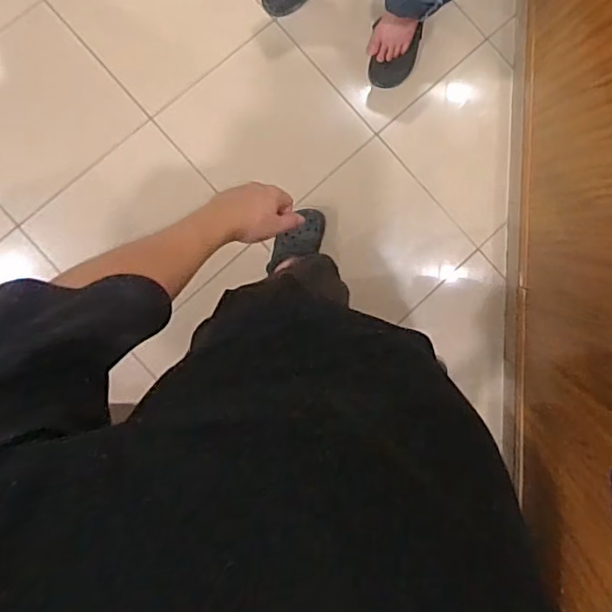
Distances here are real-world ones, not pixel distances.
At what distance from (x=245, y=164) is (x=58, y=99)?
0.46 meters

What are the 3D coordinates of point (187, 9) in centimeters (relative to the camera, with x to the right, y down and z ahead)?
(-28.6, -72.6, 130.6)

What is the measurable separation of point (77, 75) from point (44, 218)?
343 mm

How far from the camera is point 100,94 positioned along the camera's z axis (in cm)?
133.8

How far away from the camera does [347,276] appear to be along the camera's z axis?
138.1 centimetres

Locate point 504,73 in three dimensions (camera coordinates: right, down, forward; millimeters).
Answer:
(505, -590, 1268)

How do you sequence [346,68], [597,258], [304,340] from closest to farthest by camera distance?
[304,340], [597,258], [346,68]

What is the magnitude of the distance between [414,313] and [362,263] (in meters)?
0.18

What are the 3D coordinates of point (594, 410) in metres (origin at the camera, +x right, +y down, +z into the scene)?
(0.451, 0.158, 0.851)

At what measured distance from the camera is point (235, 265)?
136.6 centimetres

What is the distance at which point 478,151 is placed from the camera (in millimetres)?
1303

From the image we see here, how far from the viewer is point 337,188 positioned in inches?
53.53

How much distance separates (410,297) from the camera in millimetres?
1371

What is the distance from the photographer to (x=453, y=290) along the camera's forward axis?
53.34 inches

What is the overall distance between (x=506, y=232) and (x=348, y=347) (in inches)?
35.68

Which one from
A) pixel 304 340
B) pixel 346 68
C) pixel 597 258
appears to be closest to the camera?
pixel 304 340

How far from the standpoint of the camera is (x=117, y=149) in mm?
1359

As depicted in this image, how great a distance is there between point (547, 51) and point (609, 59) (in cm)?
26.4

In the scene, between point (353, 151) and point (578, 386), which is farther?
point (353, 151)

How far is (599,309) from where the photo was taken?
2.732 feet

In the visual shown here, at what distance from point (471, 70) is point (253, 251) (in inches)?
27.60

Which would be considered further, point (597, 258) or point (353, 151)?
point (353, 151)
